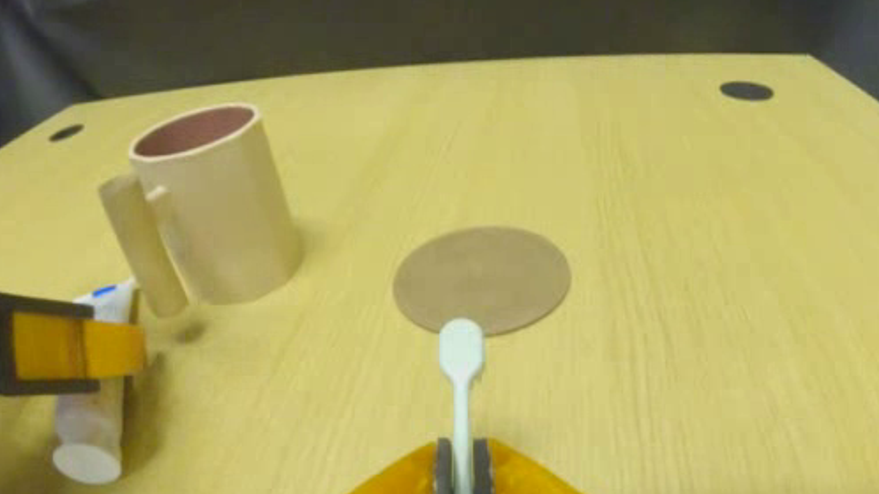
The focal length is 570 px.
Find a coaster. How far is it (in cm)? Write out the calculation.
Position in the image: (482, 279)
Edges: (392, 281), (570, 281)
Size in pixels = 570 − 392 = 178 px
True size ≈ 9.3 cm
Depth = focal length × true size ÷ size in pixels = 570 × 9.3 ÷ 178 = 29.8 cm
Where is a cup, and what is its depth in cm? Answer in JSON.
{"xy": [212, 205], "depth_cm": 26.0}
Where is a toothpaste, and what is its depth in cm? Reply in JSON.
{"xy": [94, 417], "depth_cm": 17.5}
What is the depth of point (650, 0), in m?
0.620
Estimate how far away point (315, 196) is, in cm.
39.7
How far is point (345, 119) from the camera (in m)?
0.549
